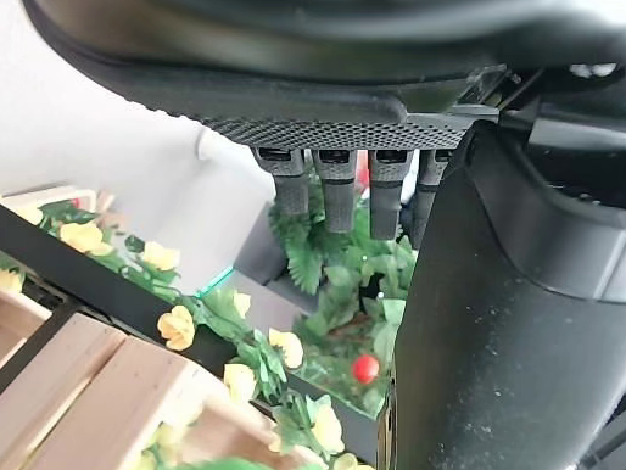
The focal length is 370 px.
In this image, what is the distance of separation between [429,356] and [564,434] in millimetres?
27

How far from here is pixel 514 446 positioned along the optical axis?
0.06 m

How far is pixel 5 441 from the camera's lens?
0.910ft

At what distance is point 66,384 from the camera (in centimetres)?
29.4

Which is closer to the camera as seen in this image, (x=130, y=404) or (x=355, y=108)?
(x=355, y=108)

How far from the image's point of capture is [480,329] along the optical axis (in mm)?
56

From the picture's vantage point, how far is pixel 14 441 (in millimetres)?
274

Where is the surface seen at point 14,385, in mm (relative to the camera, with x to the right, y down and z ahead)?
(-237, 121, 314)

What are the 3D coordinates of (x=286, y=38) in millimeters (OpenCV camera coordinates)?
(-3, -25, 49)

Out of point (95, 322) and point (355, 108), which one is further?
point (95, 322)

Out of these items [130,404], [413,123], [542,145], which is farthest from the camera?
[130,404]

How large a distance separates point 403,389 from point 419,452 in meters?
0.01

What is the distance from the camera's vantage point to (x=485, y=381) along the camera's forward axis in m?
0.06

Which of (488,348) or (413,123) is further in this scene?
(413,123)

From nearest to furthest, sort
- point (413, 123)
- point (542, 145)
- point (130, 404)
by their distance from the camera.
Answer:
point (542, 145)
point (413, 123)
point (130, 404)

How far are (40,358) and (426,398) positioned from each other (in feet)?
1.19

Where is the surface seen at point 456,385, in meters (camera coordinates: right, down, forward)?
(0.026, 0.027, 0.062)

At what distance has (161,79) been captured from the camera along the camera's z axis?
5.9 cm

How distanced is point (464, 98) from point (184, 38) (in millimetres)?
43

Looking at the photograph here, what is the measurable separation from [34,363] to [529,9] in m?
0.40

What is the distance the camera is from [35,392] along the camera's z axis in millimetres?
301

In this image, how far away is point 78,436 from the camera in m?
0.26

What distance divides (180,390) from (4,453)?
0.434 ft
